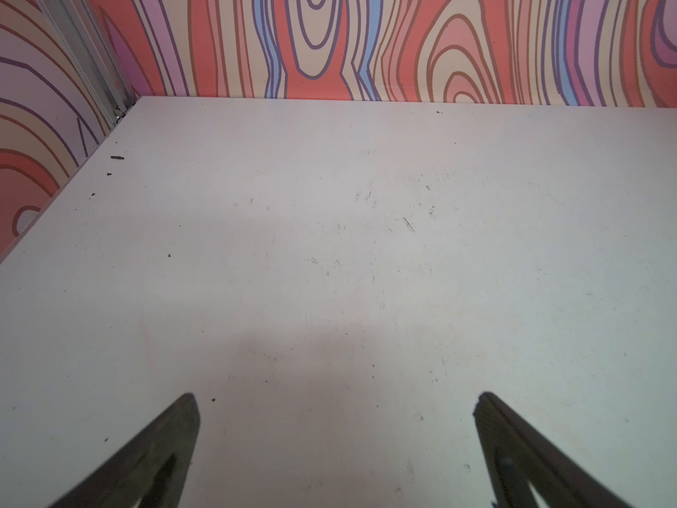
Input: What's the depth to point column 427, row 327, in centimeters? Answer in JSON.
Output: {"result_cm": 18.7}
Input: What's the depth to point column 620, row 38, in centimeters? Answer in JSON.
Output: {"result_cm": 36.0}
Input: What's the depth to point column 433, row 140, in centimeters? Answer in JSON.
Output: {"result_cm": 31.9}
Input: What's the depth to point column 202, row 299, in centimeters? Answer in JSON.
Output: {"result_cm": 19.3}
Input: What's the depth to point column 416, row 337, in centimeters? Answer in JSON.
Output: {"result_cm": 18.3}
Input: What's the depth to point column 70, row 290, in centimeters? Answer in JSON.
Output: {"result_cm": 19.4}
